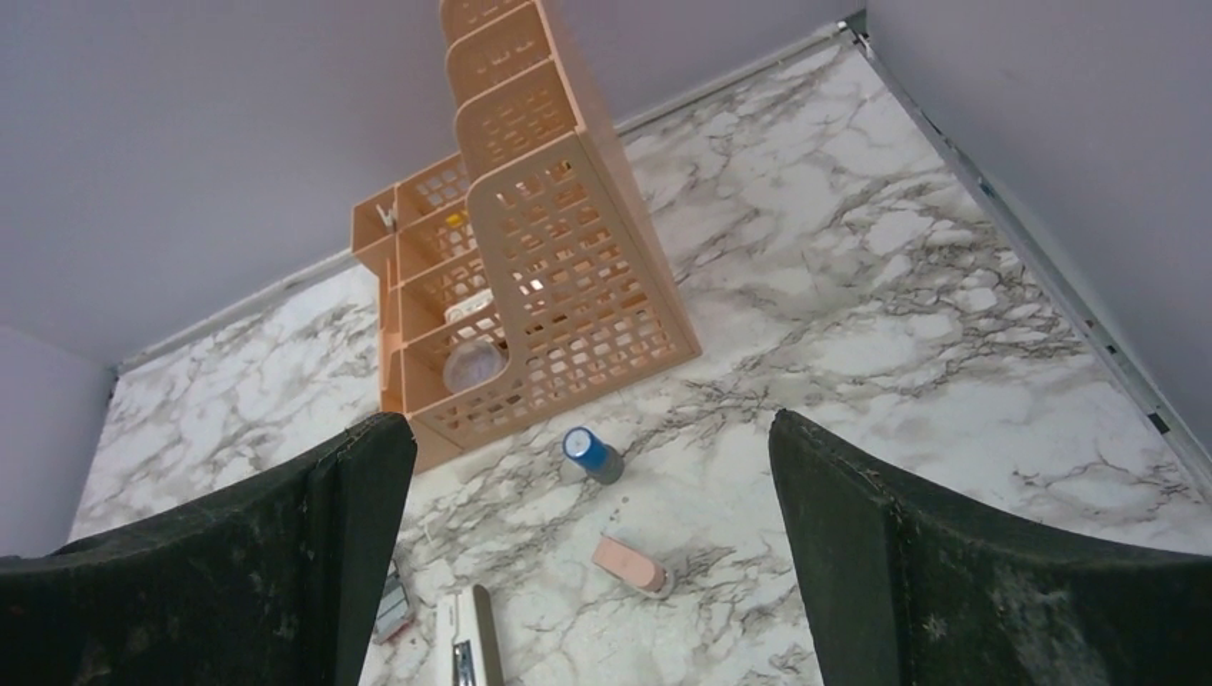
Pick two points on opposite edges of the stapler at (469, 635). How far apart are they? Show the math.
Real size ~ 4.8 cm
Edge pixels: (436, 637), (494, 635)
Size in the image = sqrt((494 - 436)**2 + (637 - 635)**2) = 58 px
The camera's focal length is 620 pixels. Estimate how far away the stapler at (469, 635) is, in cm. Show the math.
Distance = focal length * real size / size in the image = 620 * 4.8 / 58 = 51.3 cm
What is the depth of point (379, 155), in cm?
74.4
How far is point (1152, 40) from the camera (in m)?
0.341
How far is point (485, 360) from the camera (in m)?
0.595
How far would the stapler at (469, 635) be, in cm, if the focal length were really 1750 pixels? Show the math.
Distance = focal length * real size / size in the image = 1750 * 4.8 / 58 = 144.8 cm
